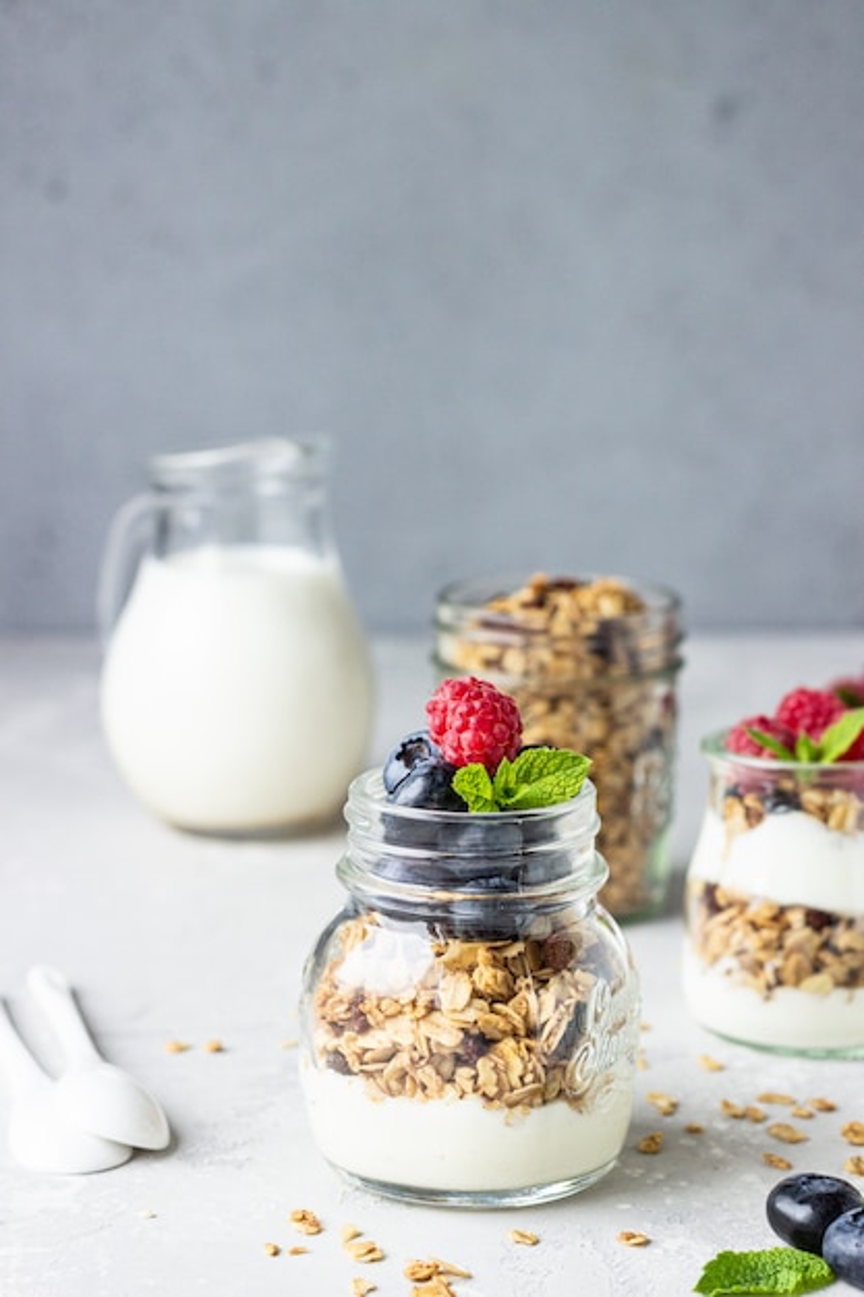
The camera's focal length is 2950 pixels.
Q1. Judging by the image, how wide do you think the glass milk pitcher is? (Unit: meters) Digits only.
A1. 0.089

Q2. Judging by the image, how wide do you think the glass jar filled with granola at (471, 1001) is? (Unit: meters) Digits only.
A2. 0.081

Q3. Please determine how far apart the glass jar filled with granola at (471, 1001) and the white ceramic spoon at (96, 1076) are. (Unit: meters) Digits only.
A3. 0.117

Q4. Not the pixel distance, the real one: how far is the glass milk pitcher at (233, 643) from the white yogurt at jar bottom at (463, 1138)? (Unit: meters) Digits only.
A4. 0.342

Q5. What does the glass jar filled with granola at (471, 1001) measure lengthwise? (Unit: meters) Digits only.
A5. 0.116

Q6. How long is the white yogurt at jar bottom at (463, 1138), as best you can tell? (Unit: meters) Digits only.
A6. 0.075

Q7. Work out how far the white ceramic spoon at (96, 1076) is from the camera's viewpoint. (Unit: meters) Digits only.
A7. 0.771

